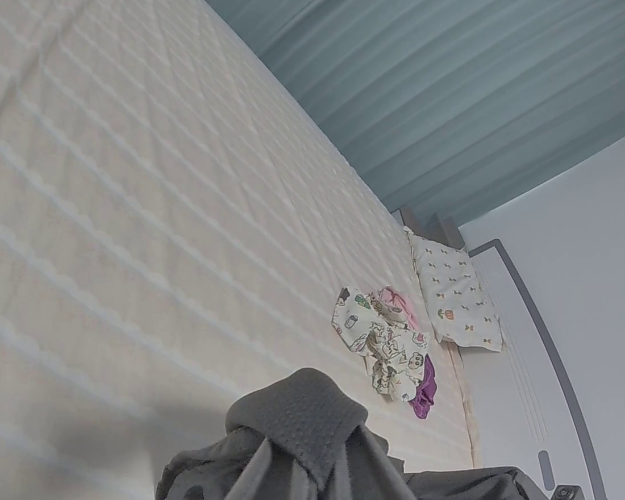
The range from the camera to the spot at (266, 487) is 6 centimetres.
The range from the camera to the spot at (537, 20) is 105 centimetres.
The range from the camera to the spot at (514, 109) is 138 centimetres.
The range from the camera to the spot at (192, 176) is 49 centimetres.
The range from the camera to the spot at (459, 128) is 151 centimetres.
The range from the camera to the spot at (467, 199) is 180 centimetres.
